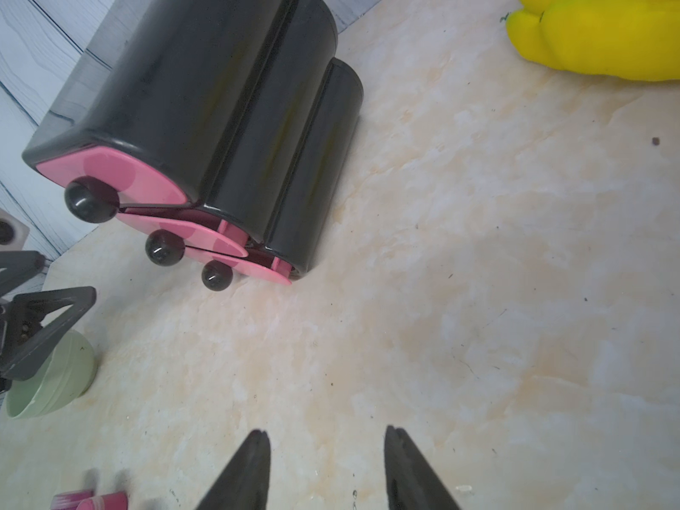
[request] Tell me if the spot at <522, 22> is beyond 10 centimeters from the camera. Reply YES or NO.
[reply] YES
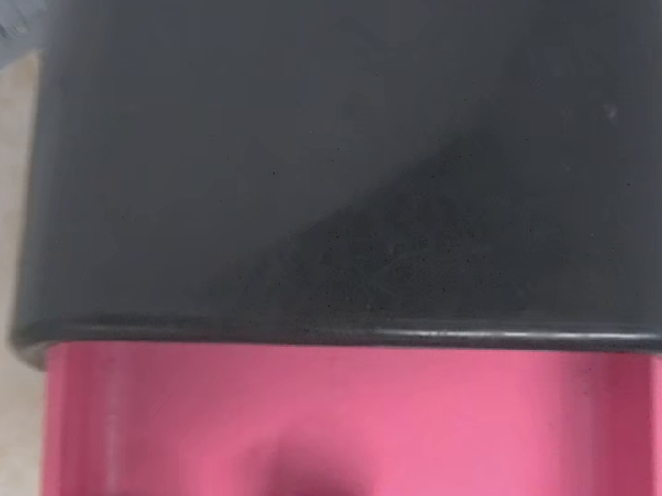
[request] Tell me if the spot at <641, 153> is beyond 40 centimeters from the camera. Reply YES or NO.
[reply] NO
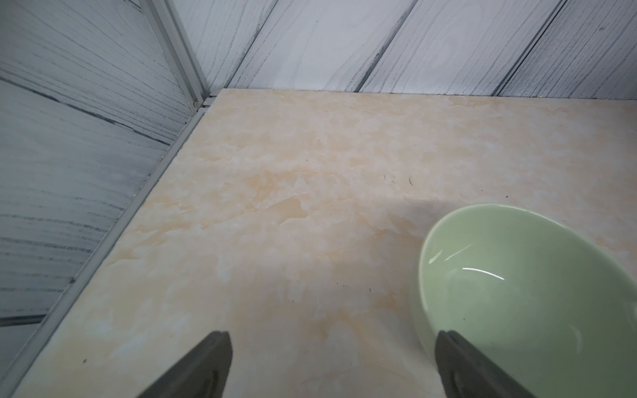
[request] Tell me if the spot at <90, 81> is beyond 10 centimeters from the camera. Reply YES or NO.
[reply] YES
